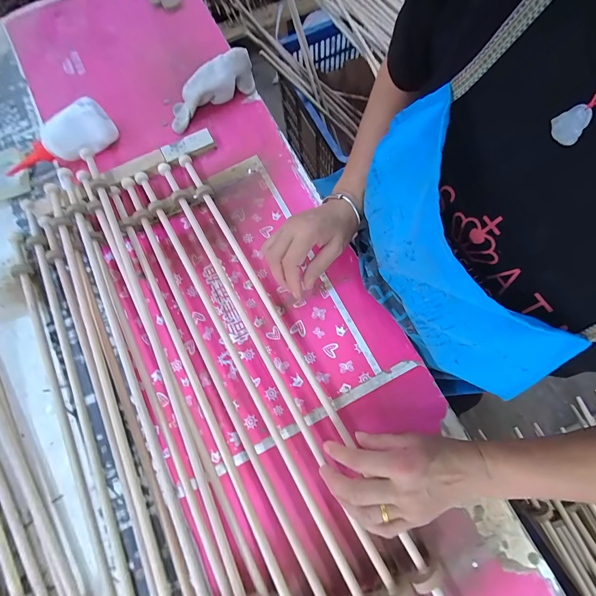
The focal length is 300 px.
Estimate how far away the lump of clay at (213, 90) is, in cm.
50.5
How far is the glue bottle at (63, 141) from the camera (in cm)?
48.2
